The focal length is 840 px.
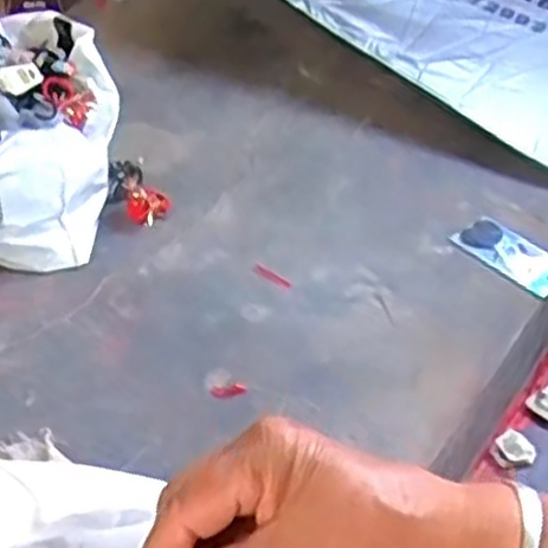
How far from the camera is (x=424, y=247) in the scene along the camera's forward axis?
1.04 m

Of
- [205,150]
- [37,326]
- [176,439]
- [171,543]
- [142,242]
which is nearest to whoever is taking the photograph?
[171,543]

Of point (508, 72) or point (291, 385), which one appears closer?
point (291, 385)

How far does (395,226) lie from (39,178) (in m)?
0.44

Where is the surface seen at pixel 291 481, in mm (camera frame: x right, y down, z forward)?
(6, 75, 311)

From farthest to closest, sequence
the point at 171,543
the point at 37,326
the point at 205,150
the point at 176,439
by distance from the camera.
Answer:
1. the point at 205,150
2. the point at 37,326
3. the point at 176,439
4. the point at 171,543

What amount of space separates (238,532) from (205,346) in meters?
0.56

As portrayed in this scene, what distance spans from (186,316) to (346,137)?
17.03 inches

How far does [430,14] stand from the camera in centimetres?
137.9

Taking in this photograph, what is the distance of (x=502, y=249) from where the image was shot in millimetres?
1049

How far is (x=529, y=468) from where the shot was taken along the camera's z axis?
1.04 meters

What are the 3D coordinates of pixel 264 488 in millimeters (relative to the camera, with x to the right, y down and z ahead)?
(-4, 78, 311)

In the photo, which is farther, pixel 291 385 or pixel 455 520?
pixel 291 385

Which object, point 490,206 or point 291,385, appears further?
point 490,206

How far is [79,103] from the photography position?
1.03m

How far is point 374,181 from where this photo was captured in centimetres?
113.9

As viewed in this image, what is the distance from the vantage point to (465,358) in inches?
35.94

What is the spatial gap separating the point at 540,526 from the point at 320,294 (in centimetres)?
65.6

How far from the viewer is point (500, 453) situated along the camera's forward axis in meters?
1.04

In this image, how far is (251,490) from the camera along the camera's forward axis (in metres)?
0.31

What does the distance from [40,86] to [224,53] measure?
2.155ft

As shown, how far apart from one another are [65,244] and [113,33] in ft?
2.61

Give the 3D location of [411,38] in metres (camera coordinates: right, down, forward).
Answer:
(0.218, -0.375, 1.332)
